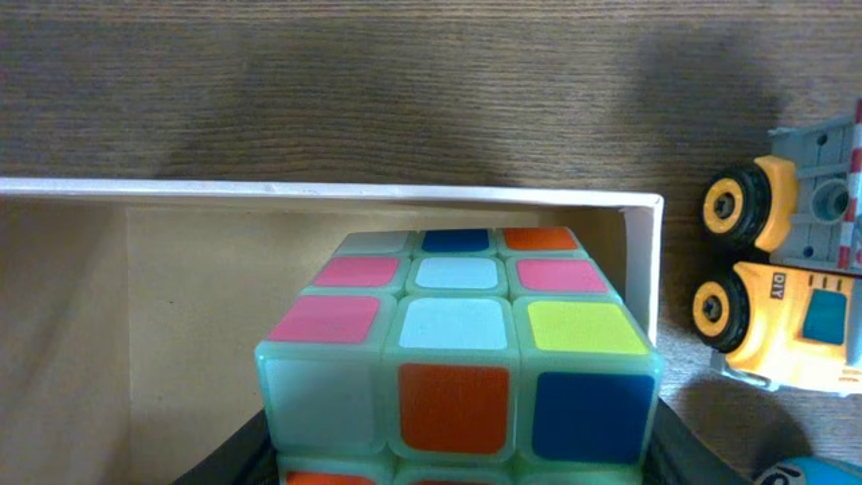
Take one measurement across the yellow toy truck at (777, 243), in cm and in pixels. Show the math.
Real size ≈ 9.8 cm
Opposite edges: (777, 130), (777, 388)
Size in pixels = 388 − 130 = 258 px
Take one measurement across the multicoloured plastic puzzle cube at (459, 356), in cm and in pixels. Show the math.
Real size ≈ 5.9 cm
Opposite edges: (257, 361), (655, 352)
Size in pixels = √((655 − 257)² + (361 − 352)²) = 398 px
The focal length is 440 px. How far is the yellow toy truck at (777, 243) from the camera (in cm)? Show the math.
Distance = focal length × real size / size in pixels = 440 × 9.8 / 258 = 16.7 cm
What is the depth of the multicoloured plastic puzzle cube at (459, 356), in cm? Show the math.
Distance = focal length × real size / size in pixels = 440 × 5.9 / 398 = 6.5 cm
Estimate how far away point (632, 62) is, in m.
0.191
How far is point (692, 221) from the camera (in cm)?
19.4
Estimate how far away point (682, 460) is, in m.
0.061
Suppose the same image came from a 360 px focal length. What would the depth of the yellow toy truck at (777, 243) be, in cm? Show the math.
Distance = focal length × real size / size in pixels = 360 × 9.8 / 258 = 13.7 cm
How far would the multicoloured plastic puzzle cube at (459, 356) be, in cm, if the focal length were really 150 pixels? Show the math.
Distance = focal length × real size / size in pixels = 150 × 5.9 / 398 = 2.2 cm
